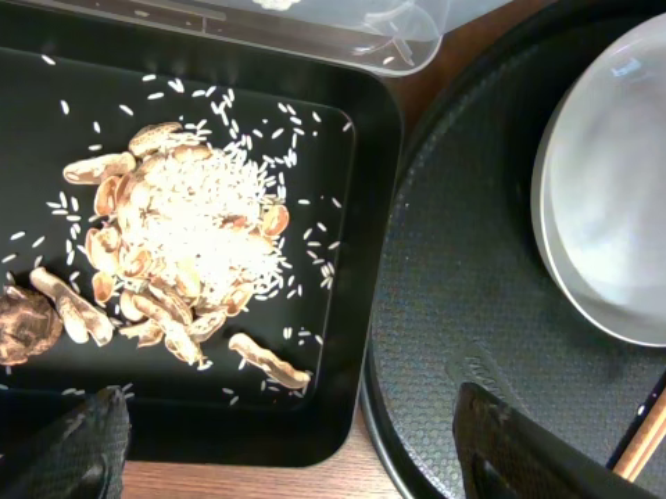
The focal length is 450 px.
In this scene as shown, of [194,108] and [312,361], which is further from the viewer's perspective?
[312,361]

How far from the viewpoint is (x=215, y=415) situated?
0.24 m

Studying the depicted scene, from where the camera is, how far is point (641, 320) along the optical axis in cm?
29.9

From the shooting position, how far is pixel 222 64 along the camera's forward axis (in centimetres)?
20.1

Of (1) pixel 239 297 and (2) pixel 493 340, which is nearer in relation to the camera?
(1) pixel 239 297

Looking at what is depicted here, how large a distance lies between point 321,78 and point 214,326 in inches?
5.24

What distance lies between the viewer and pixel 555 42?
0.26m

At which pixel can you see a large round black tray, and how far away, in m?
(461, 319), 0.271 m

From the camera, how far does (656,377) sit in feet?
1.02

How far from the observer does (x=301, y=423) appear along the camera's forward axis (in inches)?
9.62

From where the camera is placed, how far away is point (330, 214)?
9.52 inches

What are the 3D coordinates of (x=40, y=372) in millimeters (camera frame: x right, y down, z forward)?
(-149, 62, 216)

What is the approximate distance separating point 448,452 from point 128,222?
0.23 m

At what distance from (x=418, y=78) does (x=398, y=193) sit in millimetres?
63

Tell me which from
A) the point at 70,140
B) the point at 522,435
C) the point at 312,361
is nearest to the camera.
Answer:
the point at 522,435

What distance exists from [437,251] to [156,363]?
166 millimetres

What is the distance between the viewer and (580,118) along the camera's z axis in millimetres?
267

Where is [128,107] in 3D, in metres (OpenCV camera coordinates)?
(-0.099, -0.069, 0.210)

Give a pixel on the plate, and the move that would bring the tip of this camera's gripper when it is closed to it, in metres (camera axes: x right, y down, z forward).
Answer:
(655, 180), offset (0.202, -0.075, 0.191)
